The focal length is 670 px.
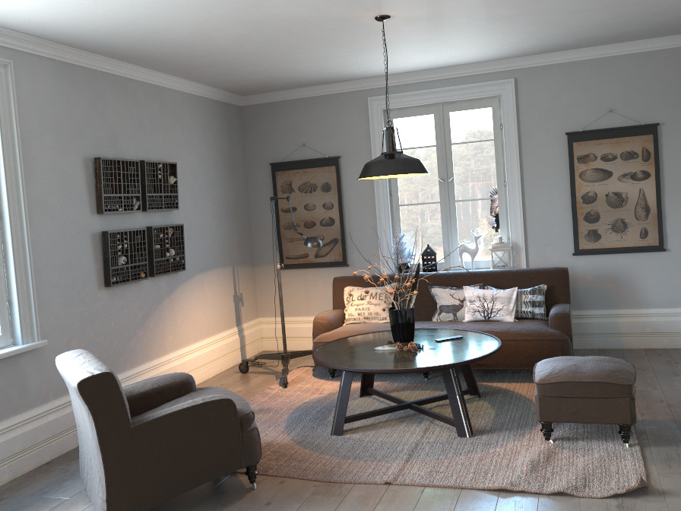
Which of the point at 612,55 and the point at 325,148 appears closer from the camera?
the point at 612,55

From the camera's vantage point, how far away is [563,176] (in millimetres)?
6213

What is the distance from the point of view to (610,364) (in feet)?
13.0

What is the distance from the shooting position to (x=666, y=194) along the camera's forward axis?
594 centimetres

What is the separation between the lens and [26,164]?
4376 mm

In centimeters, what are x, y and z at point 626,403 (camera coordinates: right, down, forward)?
(159, 82, 375)

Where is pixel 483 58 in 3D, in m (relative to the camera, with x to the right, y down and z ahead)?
(1.31, -1.80, 6.12)

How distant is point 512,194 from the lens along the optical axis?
6362mm

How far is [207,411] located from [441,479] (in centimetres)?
127

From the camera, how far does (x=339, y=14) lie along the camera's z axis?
4385 mm

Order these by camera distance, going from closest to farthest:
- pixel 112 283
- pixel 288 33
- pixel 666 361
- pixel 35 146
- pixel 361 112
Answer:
pixel 35 146, pixel 288 33, pixel 112 283, pixel 666 361, pixel 361 112

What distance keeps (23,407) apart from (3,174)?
1.46 metres

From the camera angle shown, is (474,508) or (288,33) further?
(288,33)

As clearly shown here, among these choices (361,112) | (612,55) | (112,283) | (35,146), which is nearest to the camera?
(35,146)

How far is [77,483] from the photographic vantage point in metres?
3.97

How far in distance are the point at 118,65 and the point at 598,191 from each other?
4252 mm

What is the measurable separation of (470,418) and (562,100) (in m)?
3.22

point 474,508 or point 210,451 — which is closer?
point 474,508

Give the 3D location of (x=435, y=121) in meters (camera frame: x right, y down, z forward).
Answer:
(0.93, -1.32, 6.60)

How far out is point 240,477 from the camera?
152 inches

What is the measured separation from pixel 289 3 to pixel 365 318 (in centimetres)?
294

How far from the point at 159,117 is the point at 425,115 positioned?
8.32 feet

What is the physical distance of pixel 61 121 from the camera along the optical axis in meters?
4.68
